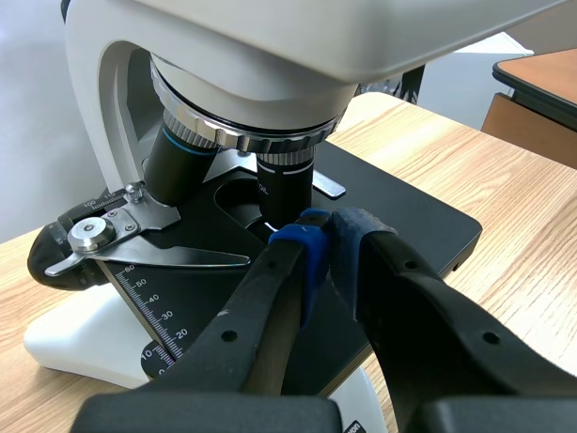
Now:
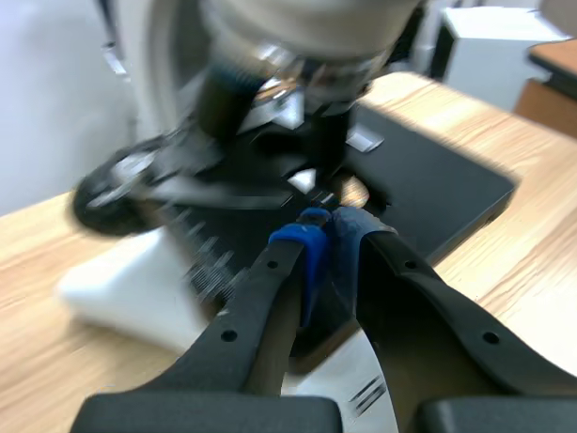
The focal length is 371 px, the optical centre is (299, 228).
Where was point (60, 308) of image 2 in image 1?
[28, 358]
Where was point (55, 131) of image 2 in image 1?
[29, 162]
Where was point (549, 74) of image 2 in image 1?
[513, 91]
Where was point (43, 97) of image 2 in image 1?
[15, 128]
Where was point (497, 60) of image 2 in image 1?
[466, 76]
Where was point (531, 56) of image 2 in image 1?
[495, 74]
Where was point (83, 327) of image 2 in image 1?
[51, 378]
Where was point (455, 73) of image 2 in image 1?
[427, 89]
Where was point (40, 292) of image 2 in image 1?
[5, 342]
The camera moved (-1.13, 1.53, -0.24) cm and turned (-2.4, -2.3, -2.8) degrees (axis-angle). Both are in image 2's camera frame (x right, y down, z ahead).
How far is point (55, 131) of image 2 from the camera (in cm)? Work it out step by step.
Same point in image 1: (29, 162)
Lens distortion: small
Corrected for the turn = (29, 162) rotated by (2.4, 2.3, 2.8) degrees = (53, 135)
Disparity in y = 135 − 131 = 4 px, too small to triangulate
Estimated depth ≈ 127.7 cm
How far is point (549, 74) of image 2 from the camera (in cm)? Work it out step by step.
Same point in image 1: (513, 91)
Lens distortion: small
Corrected for the turn = (513, 91) rotated by (2.4, 2.3, 2.8) degrees = (544, 81)
Disparity in y = 81 − 74 = 7 px, too small to triangulate
Estimated depth ≈ 77.1 cm
